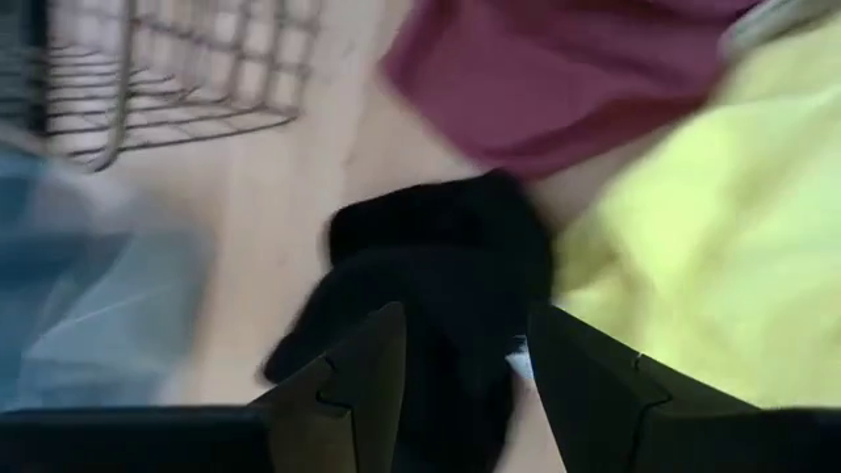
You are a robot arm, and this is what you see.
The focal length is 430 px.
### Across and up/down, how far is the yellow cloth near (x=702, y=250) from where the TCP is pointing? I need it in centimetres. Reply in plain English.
Needs 8.6cm right and 0.3cm up to point at the yellow cloth near (x=702, y=250).

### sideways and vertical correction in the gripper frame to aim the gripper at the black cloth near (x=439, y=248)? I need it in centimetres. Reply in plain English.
To line the gripper up with the black cloth near (x=439, y=248) in its own frame, it should move 0.3cm left and 2.1cm down.

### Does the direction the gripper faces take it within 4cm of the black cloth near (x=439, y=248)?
Yes

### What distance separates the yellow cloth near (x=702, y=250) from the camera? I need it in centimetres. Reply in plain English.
14.7cm.

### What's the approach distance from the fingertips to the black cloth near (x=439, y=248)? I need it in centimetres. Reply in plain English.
10.3cm in the pointing direction.

